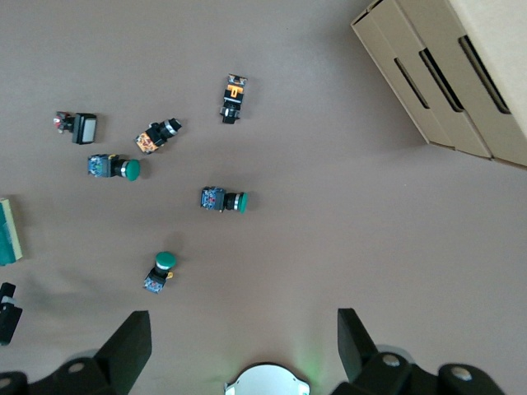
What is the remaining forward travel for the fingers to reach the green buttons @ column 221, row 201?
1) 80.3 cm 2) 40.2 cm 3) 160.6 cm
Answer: 2) 40.2 cm
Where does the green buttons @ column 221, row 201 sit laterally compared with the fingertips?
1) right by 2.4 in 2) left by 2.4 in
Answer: 2) left by 2.4 in
